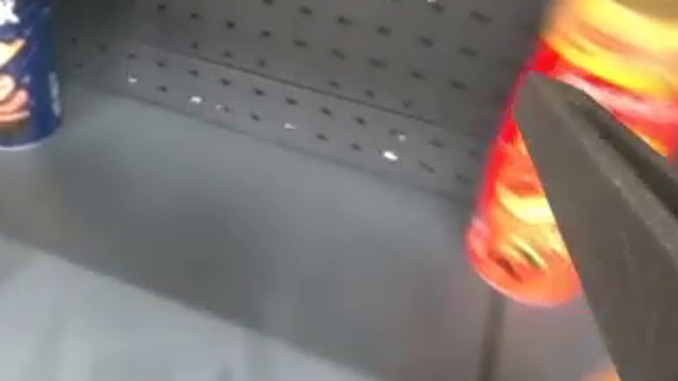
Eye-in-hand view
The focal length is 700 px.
<question>Estimate, in the real 3D scene, the distance from the red can @ (520,212) to the spot at (240,142). Report lengths in m. Tell me briefly.</question>
<answer>Somewhere around 0.202 m.</answer>
<question>Estimate, in the real 3D scene, the distance from the spot at (544,13) to the spot at (443,43). Report lengths in m. Tell me briefly.</question>
<answer>Somewhere around 0.058 m.</answer>
<question>Estimate, in the real 3D scene, the distance from the spot at (103,373) to the spot at (223,123). Report lengths in m. Tell me briefly.</question>
<answer>Somewhere around 0.210 m.</answer>
<question>Estimate, in the real 3D scene, the distance from the spot at (225,236) to the spot at (9,287). Report lengths in m. Tell me briefly.</question>
<answer>Somewhere around 0.142 m.</answer>
<question>What's the camera depth reading for the spot at (225,236) in m? Tell me briefly.</question>
<answer>0.467 m.</answer>
<question>Where along the depth axis is the red can @ (520,212), counting from the camera in m? Answer in a sentence.</question>
<answer>It's 0.424 m away.</answer>
<question>Between the spot at (9,287) and the spot at (240,142), what's closest to the camera? Answer in a sentence.</question>
<answer>The nearer one is the spot at (9,287).</answer>
